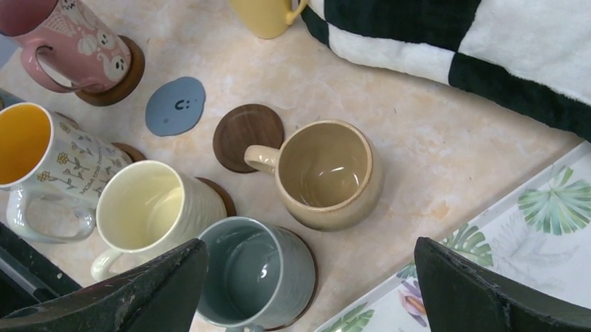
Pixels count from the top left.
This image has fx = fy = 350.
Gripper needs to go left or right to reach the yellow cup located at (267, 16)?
left
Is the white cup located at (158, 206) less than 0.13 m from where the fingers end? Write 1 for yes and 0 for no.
0
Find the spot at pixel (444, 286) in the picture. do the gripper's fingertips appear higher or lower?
higher
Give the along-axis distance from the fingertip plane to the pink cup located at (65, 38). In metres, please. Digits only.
0.306
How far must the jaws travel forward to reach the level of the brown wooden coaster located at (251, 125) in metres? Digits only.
0.260
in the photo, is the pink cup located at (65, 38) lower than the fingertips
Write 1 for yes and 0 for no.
0
